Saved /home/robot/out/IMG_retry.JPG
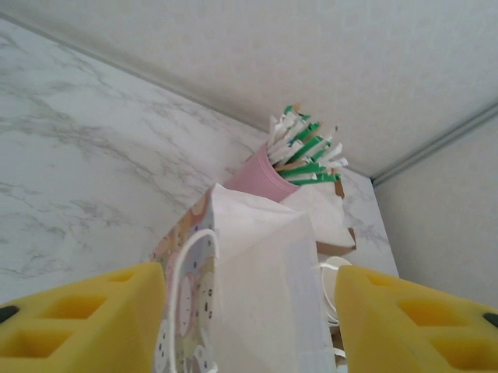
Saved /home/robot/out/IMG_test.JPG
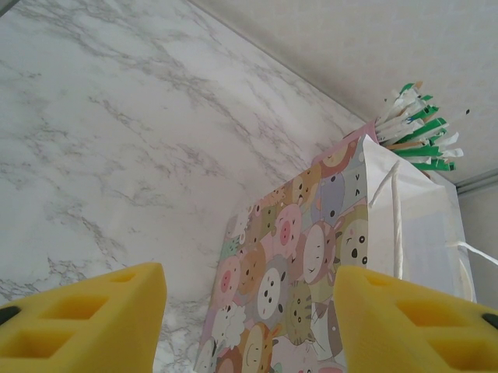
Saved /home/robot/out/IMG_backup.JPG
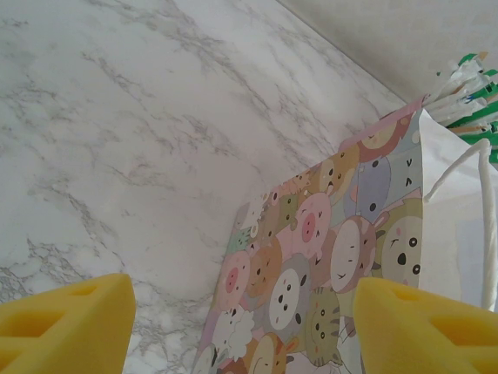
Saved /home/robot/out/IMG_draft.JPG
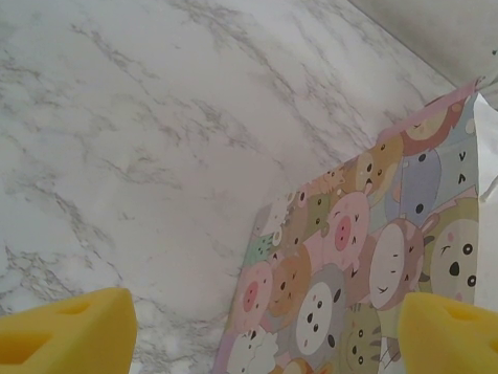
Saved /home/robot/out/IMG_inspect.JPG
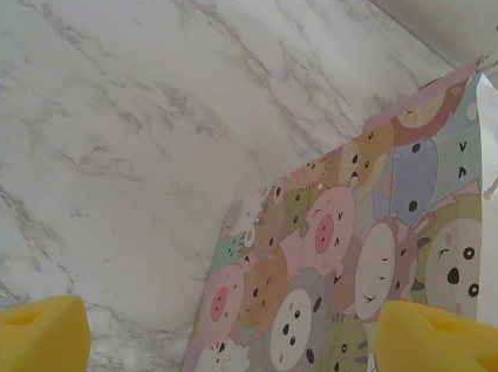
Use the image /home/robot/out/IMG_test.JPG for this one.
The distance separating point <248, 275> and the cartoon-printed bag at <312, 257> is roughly 116mm.
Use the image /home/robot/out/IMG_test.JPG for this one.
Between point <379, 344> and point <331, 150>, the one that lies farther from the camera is point <331, 150>.
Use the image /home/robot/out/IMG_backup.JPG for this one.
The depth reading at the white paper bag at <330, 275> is 244mm.
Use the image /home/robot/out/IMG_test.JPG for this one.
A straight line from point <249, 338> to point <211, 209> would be 209mm long.
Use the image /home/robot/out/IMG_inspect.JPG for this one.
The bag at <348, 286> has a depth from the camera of 252mm.
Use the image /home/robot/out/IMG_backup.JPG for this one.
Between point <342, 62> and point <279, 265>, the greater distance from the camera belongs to point <342, 62>.
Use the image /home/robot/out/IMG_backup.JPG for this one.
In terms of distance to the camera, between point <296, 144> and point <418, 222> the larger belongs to point <296, 144>.
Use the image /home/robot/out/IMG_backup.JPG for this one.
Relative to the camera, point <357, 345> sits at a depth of 198mm.
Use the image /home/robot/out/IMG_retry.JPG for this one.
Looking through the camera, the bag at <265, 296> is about 361mm away.
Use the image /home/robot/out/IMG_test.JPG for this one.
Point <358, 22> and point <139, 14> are 427mm apart.
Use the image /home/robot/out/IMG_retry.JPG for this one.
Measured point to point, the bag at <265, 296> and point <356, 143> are 685mm apart.
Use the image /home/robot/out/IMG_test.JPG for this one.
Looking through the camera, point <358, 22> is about 611mm away.
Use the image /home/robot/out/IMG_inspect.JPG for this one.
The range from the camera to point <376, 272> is 238mm.
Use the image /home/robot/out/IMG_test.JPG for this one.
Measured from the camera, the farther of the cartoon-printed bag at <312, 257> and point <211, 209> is point <211, 209>.
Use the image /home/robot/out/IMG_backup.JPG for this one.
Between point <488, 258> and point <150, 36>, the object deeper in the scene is point <150, 36>.
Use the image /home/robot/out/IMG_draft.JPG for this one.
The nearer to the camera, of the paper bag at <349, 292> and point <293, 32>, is the paper bag at <349, 292>.
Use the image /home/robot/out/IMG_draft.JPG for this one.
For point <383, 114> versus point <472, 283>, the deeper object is point <383, 114>.
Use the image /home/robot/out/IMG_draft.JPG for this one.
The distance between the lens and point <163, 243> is 393mm.
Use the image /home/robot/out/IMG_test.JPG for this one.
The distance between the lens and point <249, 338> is 303mm.
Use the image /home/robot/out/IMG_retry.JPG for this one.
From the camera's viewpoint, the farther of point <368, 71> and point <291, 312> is point <368, 71>.
